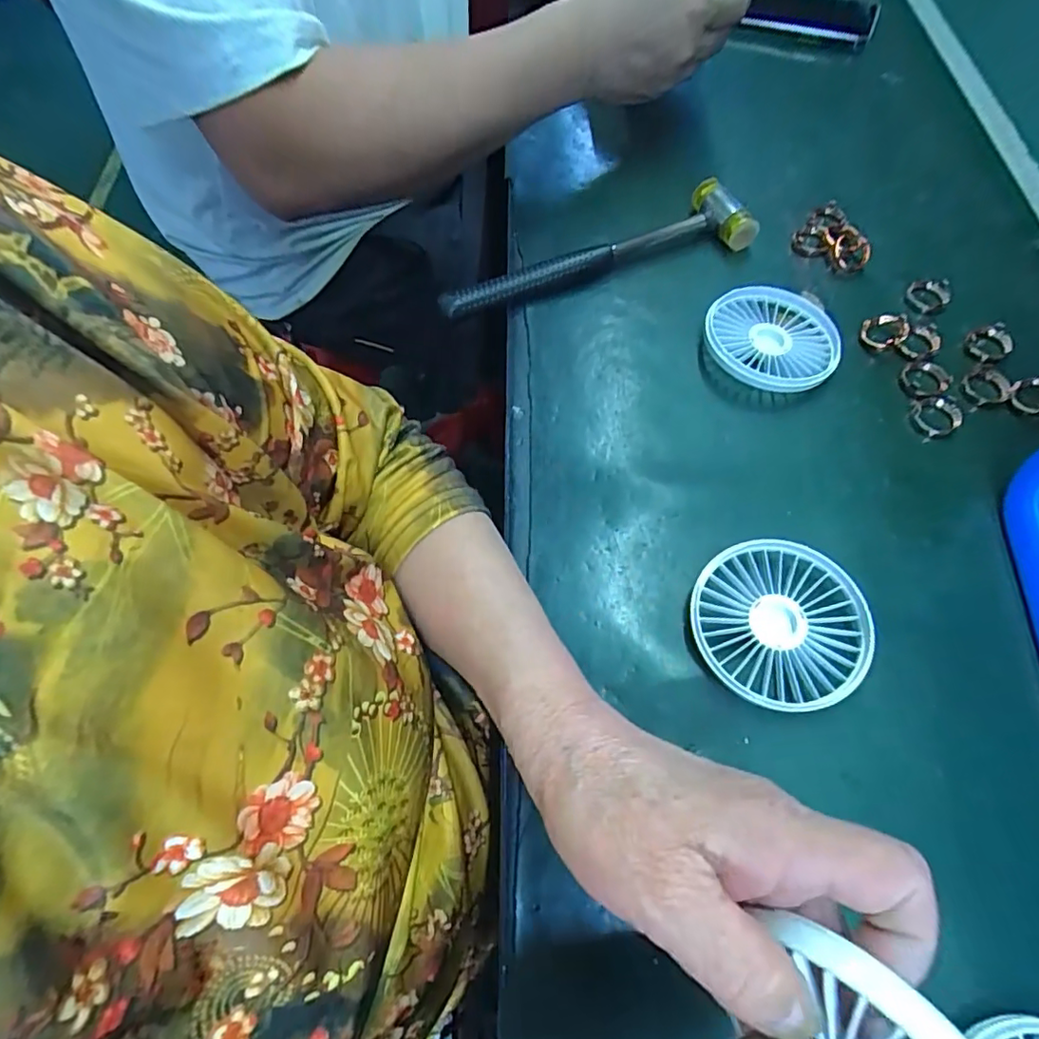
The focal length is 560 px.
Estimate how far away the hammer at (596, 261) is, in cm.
42.8
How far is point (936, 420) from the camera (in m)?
0.351
